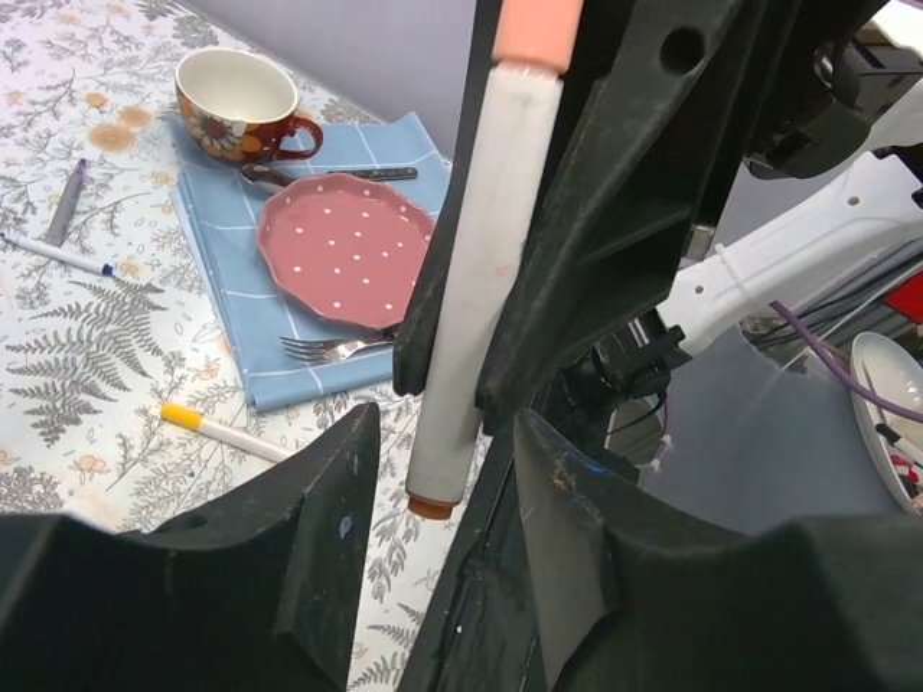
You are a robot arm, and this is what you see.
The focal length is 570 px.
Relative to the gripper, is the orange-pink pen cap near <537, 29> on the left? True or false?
False.

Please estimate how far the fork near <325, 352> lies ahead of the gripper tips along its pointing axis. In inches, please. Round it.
I'd say 10 inches.

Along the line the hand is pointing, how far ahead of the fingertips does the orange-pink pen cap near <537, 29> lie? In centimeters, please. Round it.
Around 2 centimeters forward.

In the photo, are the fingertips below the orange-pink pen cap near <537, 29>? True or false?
True.

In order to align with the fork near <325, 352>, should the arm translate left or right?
Going by the photo, left.

